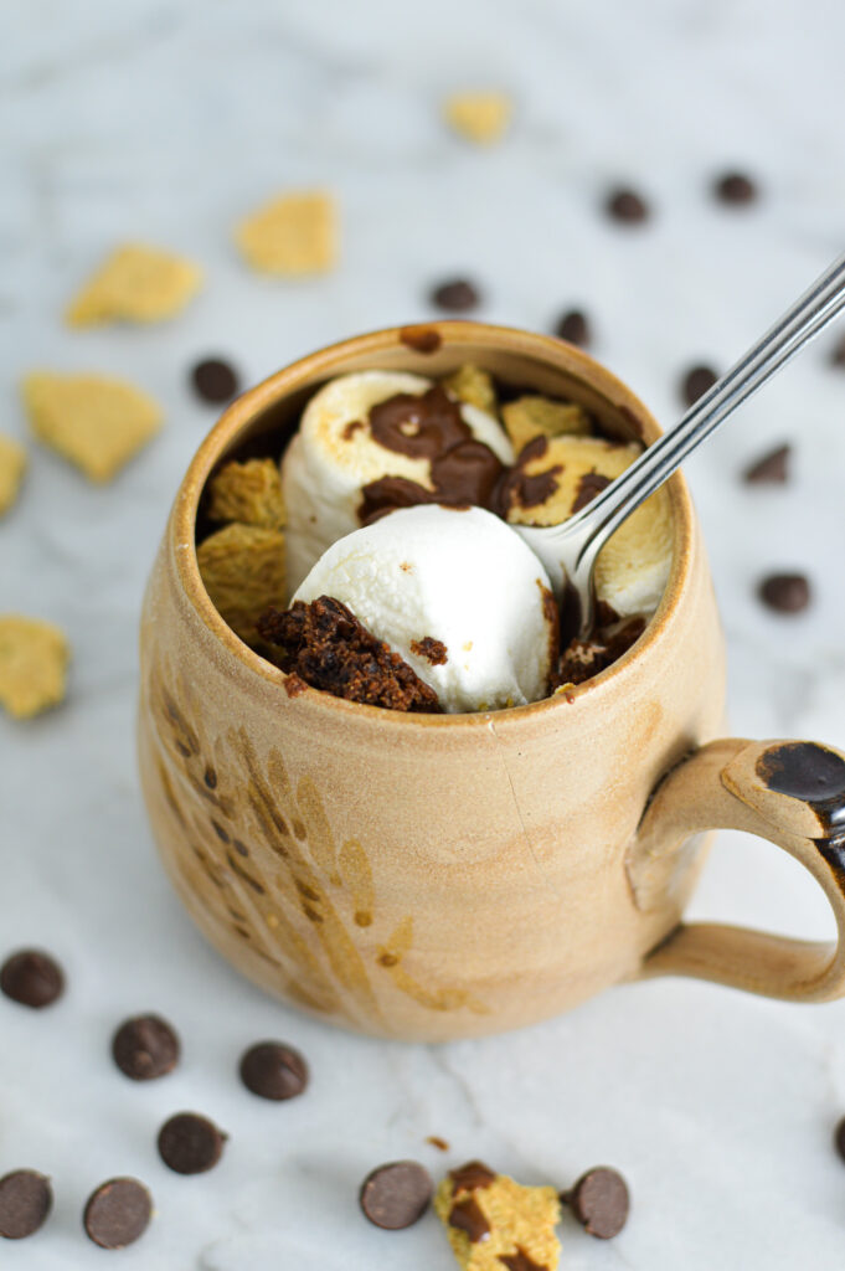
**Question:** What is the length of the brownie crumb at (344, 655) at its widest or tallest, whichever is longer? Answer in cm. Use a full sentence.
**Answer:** The length of the brownie crumb at (344, 655) is about 2.9 centimetres.

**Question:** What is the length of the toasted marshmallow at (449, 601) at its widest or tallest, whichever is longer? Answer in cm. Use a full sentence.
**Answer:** The length of the toasted marshmallow at (449, 601) is about 3.5 centimetres.

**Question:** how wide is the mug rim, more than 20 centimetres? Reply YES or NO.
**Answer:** NO

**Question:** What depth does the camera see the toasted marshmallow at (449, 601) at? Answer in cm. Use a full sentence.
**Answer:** The camera sees the toasted marshmallow at (449, 601) at a depth of 32.7 centimetres.

